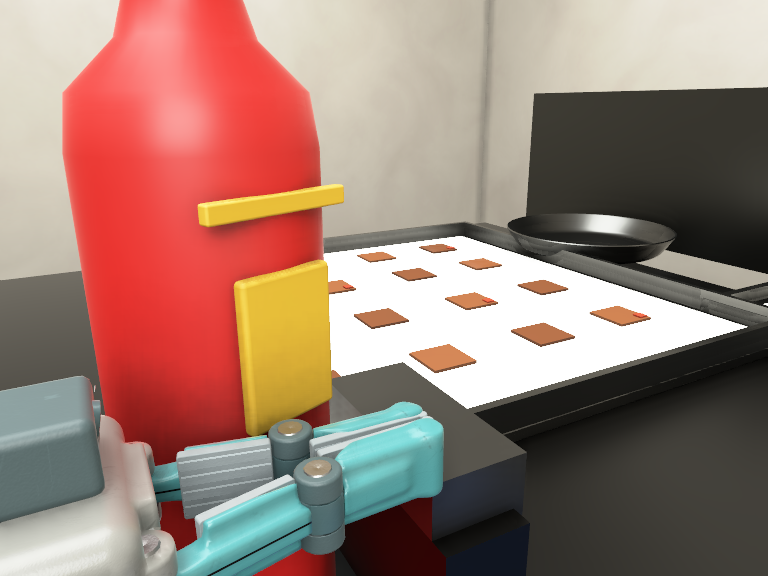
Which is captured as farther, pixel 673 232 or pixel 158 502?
pixel 673 232

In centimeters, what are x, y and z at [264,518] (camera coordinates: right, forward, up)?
(-3.4, 16.9, -6.6)

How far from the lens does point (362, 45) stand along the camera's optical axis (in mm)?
2284

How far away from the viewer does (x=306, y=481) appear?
0.570 ft

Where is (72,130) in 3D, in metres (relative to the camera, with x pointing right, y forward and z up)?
(-0.101, 0.191, 0.051)

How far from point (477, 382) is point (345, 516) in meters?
0.360

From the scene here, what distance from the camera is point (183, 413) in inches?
8.15

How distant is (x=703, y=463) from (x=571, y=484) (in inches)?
4.31

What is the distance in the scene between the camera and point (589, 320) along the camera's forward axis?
686 mm

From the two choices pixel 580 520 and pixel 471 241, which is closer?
pixel 580 520

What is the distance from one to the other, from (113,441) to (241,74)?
0.395 ft

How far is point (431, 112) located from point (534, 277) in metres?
1.802

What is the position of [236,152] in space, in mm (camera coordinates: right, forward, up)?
(-47, 187, 43)

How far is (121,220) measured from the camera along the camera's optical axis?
0.189 meters

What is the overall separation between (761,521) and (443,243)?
2.415 ft

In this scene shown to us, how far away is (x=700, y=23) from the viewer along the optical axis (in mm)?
1714

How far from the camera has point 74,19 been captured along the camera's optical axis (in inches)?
71.90

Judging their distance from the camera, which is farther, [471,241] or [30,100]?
[30,100]

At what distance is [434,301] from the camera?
0.755 meters

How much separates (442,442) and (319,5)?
2263mm

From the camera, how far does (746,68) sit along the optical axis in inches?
63.77

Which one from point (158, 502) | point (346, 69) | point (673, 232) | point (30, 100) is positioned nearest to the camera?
point (158, 502)

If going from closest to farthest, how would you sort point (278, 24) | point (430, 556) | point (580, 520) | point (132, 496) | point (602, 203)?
point (132, 496) → point (430, 556) → point (580, 520) → point (602, 203) → point (278, 24)
